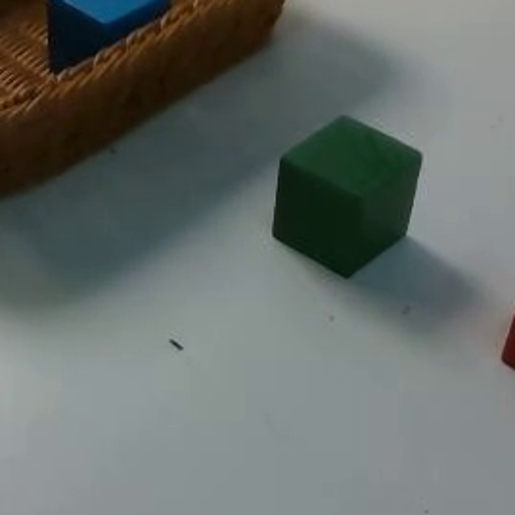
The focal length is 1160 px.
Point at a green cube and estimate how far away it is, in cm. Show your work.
Location: (345, 200)
Edge pixels: (313, 257), (376, 130)
Size in the image = sqrt((376 - 313)**2 + (257 - 130)**2) = 142 px
Actual size ~ 6.7 cm
Distance = focal length * actual size / size in the image = 1160 * 6.7 / 142 = 54.7 cm
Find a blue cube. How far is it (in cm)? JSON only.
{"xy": [106, 2], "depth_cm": 63.9}
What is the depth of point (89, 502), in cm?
49.3
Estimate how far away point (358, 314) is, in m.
0.56
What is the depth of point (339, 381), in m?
0.54
